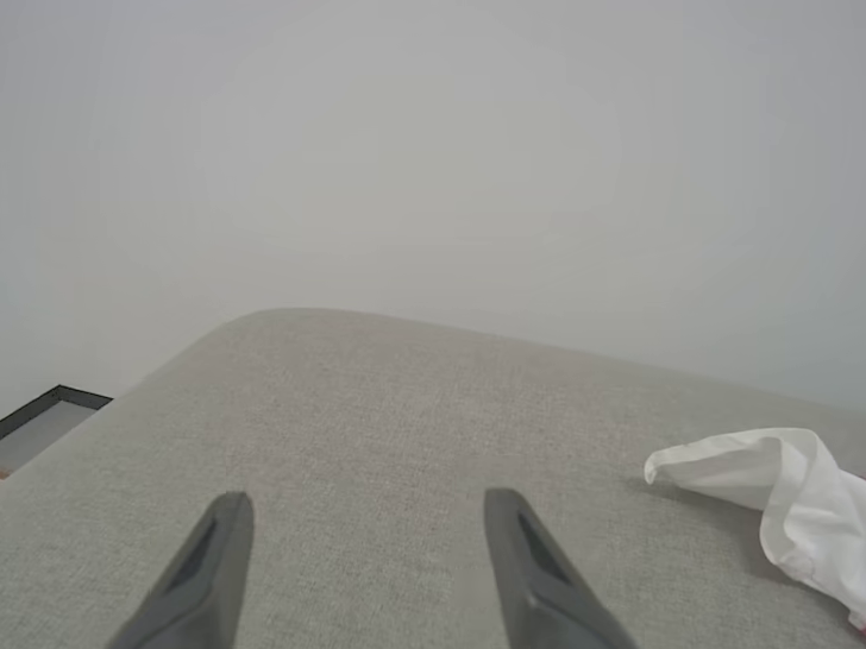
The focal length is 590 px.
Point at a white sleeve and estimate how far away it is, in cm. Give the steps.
Position in the image: (840, 531)
Edges: (760, 537), (822, 444)
Span in pixels = sqrt((822 - 760)^2 + (537 - 444)^2) = 112 px
True span ≈ 4.7 cm
Depth = focal length * true span / span in pixels = 590 * 4.7 / 112 = 24.8 cm
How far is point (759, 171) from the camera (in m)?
0.570
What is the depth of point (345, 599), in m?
0.244
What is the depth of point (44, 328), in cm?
96.8
